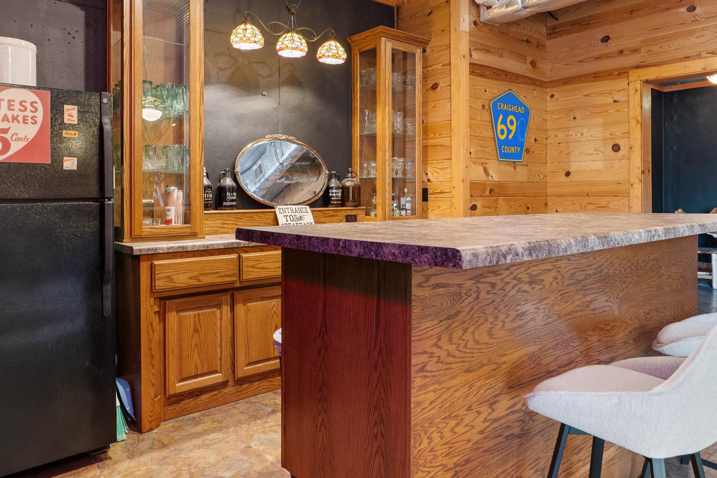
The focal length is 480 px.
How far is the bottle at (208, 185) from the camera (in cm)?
312.3
